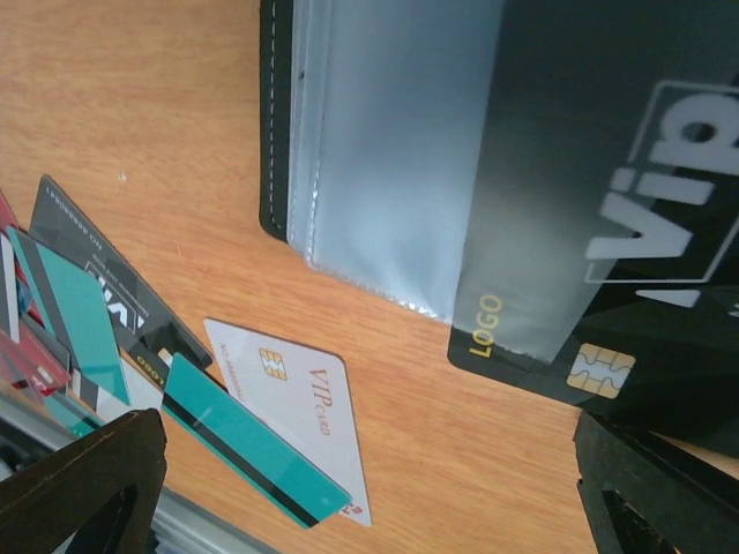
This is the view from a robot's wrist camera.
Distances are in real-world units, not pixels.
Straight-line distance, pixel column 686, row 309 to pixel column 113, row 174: 144 mm.
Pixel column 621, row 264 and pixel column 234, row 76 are 82 mm apart.
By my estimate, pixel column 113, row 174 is 133 mm from the camera.
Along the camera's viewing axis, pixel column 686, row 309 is 71 mm out.
